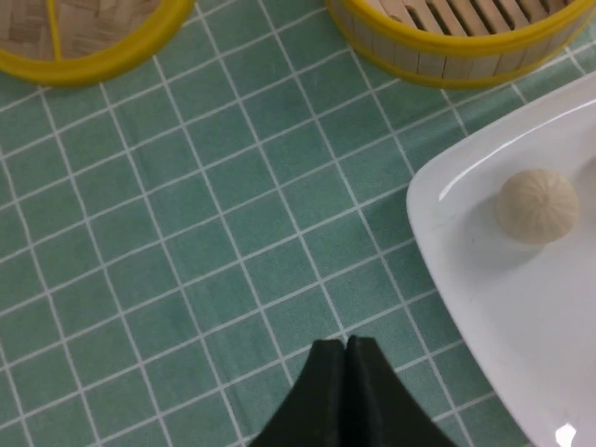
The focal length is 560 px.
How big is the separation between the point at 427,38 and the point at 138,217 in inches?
9.72

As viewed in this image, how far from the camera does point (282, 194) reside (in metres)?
0.42

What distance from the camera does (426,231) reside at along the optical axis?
383 millimetres

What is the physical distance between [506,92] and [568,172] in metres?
0.07

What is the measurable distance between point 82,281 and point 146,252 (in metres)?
0.05

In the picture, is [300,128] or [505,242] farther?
[300,128]

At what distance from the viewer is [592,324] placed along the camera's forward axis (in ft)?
1.21

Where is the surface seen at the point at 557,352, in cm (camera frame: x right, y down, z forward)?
(17.4, 8.6, 36.8)

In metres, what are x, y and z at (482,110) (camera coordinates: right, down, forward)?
(0.136, -0.083, 0.410)

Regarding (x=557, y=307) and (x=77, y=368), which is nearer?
(x=557, y=307)

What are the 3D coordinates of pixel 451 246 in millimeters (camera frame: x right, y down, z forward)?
(108, 16, 388)

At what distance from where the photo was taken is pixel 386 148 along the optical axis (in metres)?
0.42

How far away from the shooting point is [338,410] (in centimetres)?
8.7

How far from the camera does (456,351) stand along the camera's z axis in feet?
1.26

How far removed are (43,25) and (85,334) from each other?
0.24 metres

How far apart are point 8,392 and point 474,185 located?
37.5cm

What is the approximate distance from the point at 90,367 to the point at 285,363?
0.14m

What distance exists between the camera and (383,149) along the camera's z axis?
41.6 centimetres

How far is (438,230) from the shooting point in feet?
1.27

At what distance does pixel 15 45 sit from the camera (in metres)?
0.45

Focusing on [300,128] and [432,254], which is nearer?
[432,254]
